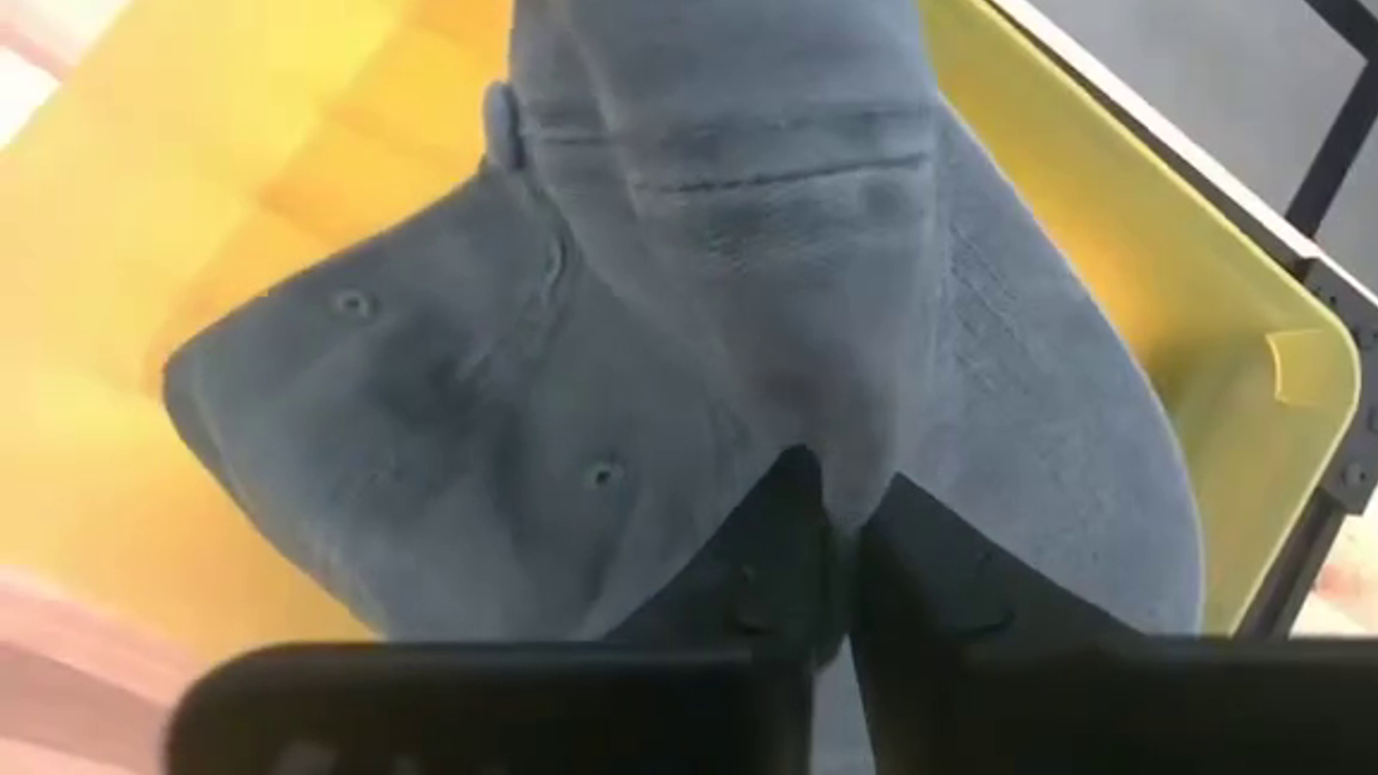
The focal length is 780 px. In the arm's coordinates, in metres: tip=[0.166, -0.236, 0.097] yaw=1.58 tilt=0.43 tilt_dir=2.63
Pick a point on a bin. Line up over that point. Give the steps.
Bin: at (257, 125)
Going straight down, the gripper lands at: (710, 419)
Error right in the image ≈ -0.114 m
Error up in the image ≈ 0.076 m
Image right, in the arm's axes = (cos(yaw), sin(yaw)) = (cos(1.58), sin(1.58)) = (-0.009, 1.000)
Image up, in the arm's axes = (-sin(yaw), cos(yaw)) = (-1.000, -0.009)
Move = error right · image right + error up · image up = -0.114 · (-0.009, 1.000) + 0.076 · (-1.000, -0.009) = (-0.075, -0.115) m
New position = tip + move = (0.166, -0.236) + (-0.075, -0.115) = (0.091, -0.351) m
Length of the move = √((-0.075)² + (-0.115)²) = 0.137 m
Lined up already (within 0.02 m)? 0.137 ≥ 0.02, so no
